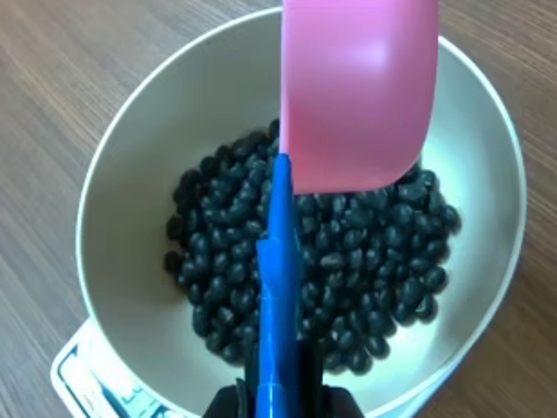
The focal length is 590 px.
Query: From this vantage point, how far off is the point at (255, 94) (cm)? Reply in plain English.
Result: About 27.5 centimetres.
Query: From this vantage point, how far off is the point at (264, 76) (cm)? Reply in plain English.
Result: About 27.0 centimetres.
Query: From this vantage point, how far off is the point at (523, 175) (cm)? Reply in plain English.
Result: About 18.7 centimetres.
